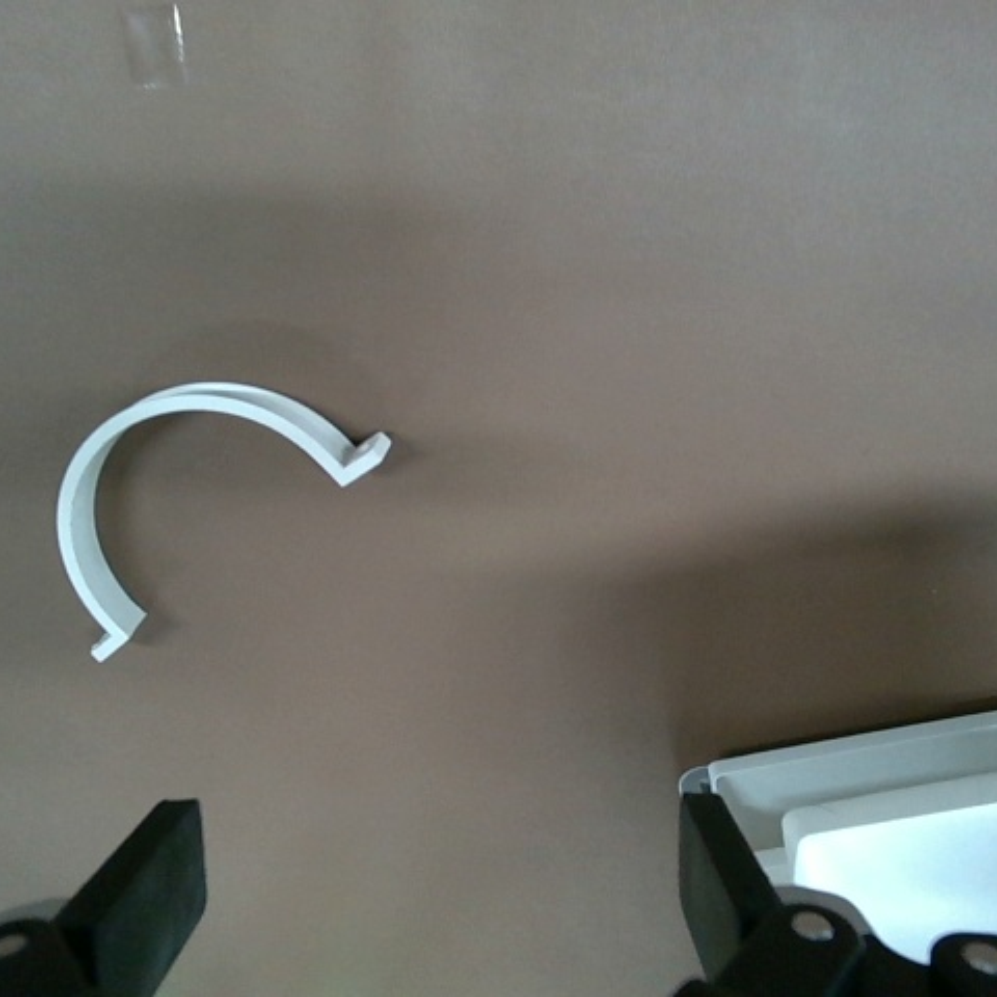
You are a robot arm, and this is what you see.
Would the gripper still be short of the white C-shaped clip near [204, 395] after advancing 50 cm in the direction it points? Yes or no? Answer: no
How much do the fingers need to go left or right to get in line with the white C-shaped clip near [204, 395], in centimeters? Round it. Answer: 13 cm to the left.
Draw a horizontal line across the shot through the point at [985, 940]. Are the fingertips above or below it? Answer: Above.
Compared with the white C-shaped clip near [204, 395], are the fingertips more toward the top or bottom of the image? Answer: Bottom.
